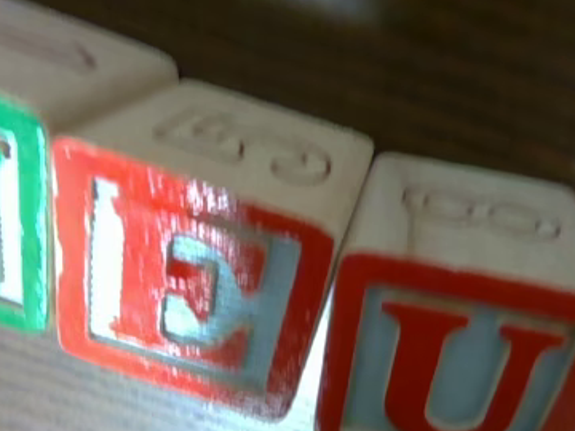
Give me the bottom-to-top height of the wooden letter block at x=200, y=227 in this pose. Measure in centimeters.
3.1

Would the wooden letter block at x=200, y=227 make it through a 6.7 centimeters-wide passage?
Yes.

